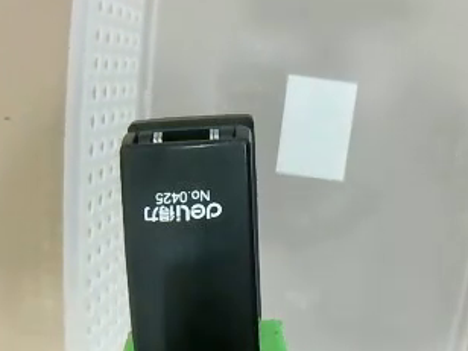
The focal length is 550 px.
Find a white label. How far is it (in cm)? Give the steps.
Position in the image: (319, 107)
Edges: (309, 177), (322, 79)
Span in the image = √((322 − 309)² + (177 − 79)²) = 99 px
Physical span ≈ 5.0 cm
Depth = focal length × physical span ÷ span in the image = 550 × 5.0 ÷ 99 = 27.8 cm
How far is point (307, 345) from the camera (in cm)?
30.4
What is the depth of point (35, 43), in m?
0.269
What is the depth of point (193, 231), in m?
0.108
